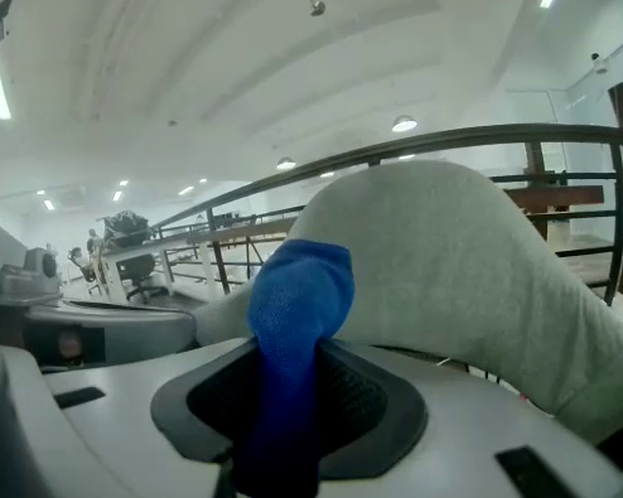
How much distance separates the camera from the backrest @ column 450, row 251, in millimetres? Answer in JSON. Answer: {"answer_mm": 203}
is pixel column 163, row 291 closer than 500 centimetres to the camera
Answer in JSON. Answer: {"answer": true}
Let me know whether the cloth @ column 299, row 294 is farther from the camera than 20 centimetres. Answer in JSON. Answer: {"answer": false}
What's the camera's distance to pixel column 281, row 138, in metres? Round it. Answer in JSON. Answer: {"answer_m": 4.93}
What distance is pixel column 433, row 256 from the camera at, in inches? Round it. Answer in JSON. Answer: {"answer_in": 9}
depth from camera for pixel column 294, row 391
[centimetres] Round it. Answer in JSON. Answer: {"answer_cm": 9}
